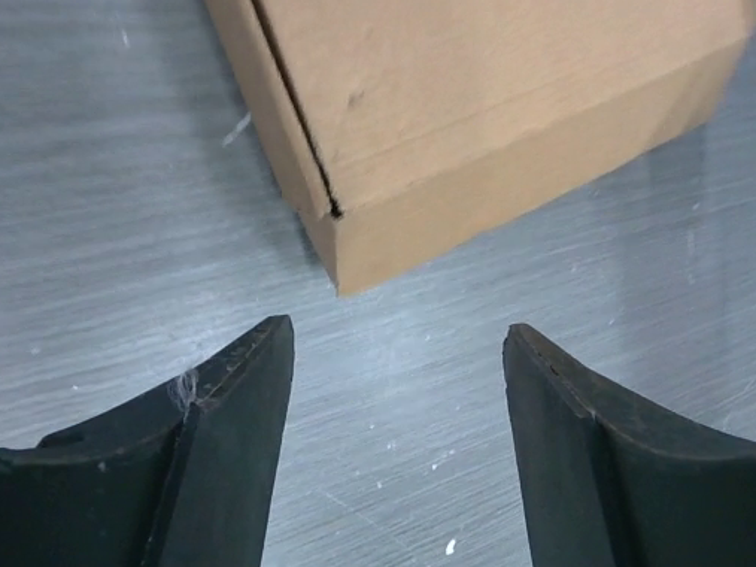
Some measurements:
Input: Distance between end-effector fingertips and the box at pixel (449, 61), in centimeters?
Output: 12.7 cm.
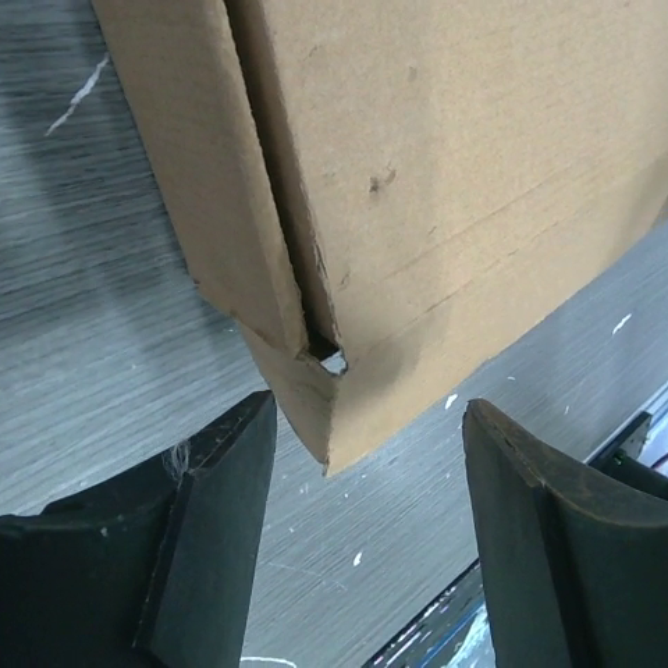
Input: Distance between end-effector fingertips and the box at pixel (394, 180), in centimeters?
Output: 5.9 cm.
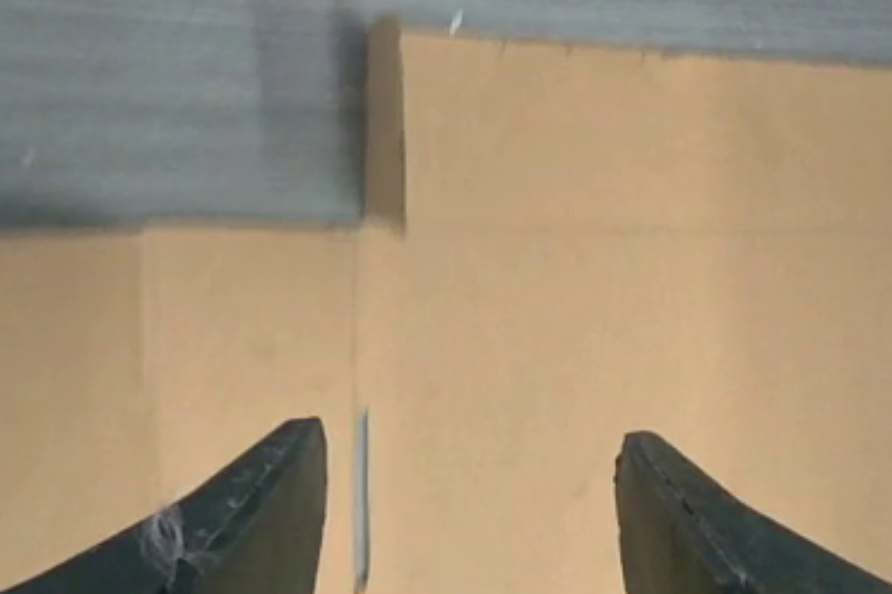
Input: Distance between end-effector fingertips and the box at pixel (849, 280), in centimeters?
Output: 25.7 cm.
